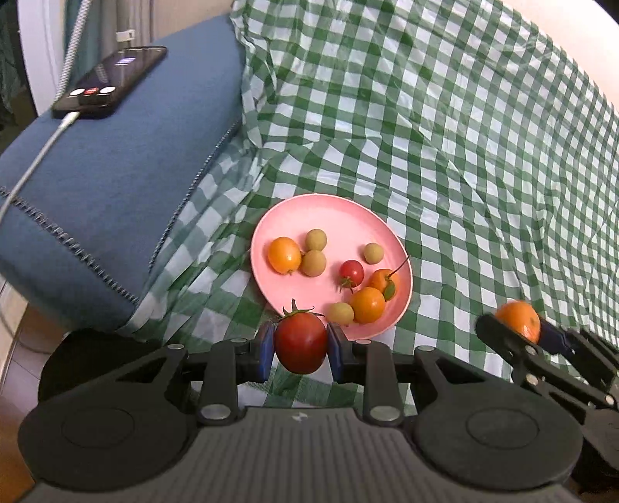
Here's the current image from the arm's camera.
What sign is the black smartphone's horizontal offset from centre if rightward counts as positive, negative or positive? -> negative
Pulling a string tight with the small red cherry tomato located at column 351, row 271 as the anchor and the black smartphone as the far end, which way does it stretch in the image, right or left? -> left
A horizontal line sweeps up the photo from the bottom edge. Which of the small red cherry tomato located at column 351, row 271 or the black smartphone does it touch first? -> the small red cherry tomato
